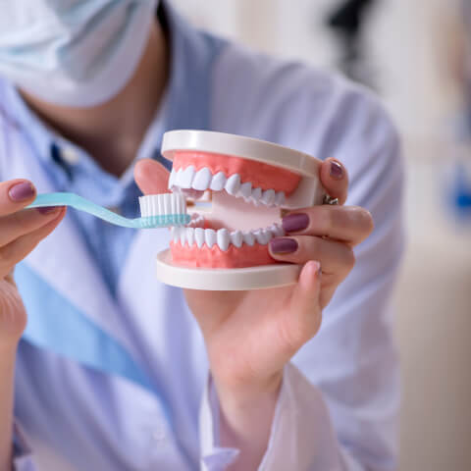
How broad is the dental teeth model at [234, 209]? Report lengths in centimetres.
Approximately 7.8 centimeters.
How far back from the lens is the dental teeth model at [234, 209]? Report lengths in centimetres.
Somewhere near 47.5 centimeters.
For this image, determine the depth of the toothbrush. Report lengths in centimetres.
46.3 centimeters.
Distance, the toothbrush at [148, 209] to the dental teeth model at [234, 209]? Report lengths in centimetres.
Just about 4.6 centimeters.
